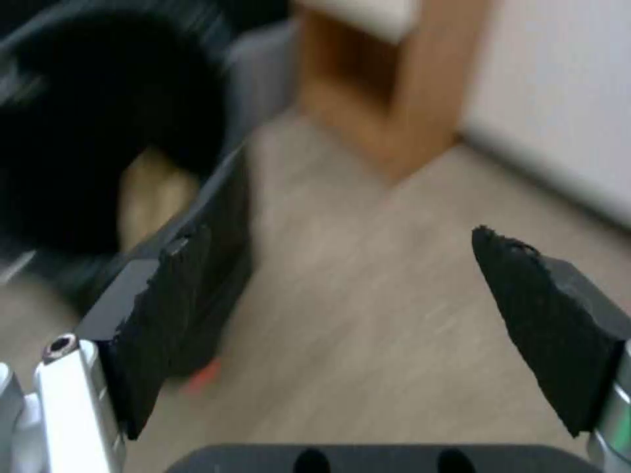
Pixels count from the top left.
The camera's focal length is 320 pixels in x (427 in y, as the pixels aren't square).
> Tell me the distance from the camera to the spot at (363, 269). (Unit: inches) Round it.
25
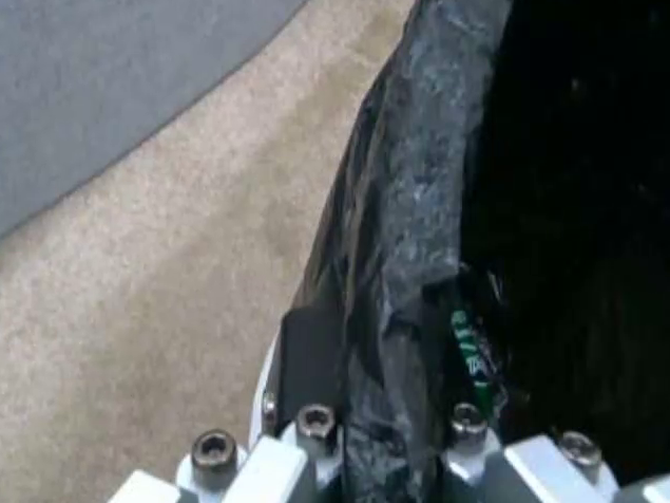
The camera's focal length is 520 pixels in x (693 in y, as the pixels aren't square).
> Tell me the distance from the camera to the spot at (84, 207). (Unit: inches) Round it.
20
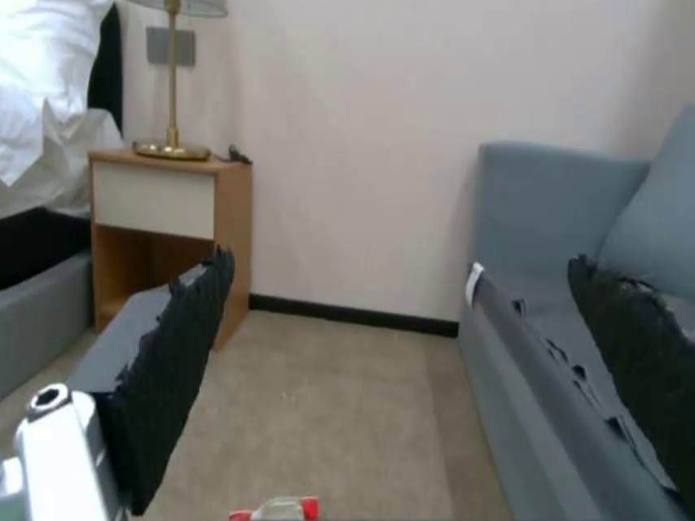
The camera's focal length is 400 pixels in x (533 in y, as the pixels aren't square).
> Tell me the distance from the camera to the spot at (252, 100). (Unit: inches) Round it.
58
